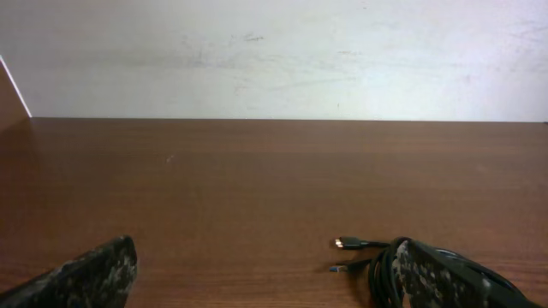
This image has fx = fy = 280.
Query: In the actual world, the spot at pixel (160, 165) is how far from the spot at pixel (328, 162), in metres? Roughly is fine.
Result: It's about 0.28 metres.
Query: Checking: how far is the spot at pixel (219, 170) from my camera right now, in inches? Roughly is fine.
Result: The camera is 18 inches from the spot at pixel (219, 170).
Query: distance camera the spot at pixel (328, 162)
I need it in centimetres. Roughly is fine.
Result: Roughly 47 centimetres from the viewpoint.
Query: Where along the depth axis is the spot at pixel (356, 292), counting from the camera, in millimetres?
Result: 266 millimetres or so.
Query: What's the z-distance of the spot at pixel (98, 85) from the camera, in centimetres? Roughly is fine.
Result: It's 59 centimetres away.
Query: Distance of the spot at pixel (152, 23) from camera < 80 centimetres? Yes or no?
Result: yes
